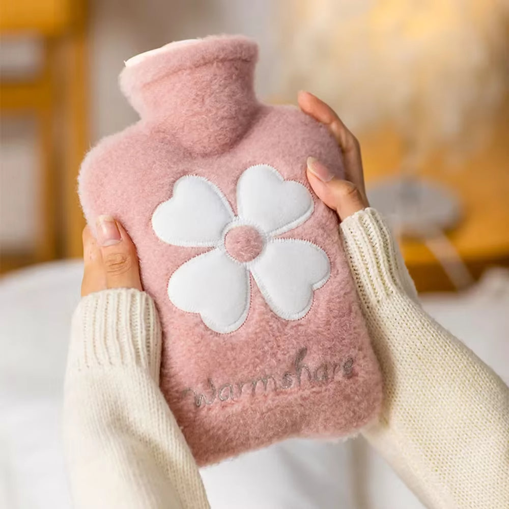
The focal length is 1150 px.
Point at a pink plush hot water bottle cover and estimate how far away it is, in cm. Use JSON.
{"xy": [234, 253], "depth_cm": 63.1}
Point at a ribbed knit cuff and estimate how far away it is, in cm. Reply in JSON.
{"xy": [374, 256], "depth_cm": 66.3}
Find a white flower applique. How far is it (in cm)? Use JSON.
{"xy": [242, 247], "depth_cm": 63.0}
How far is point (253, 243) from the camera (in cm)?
63.3
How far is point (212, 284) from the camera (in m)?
0.620
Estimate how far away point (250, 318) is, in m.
0.619
